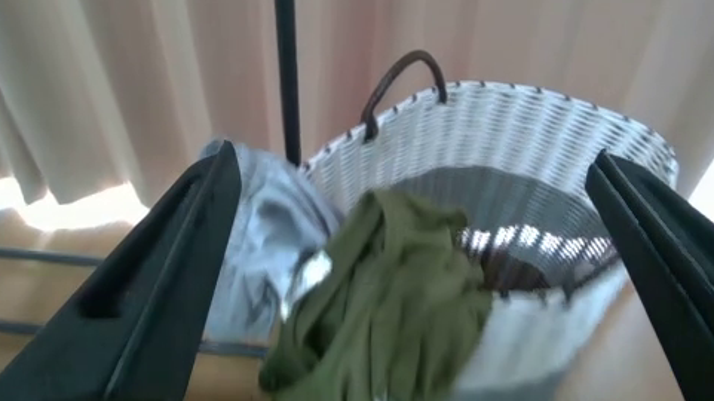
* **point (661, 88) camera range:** 80.9 centimetres
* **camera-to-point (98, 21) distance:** 80.4 centimetres
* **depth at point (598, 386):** 81.4 centimetres
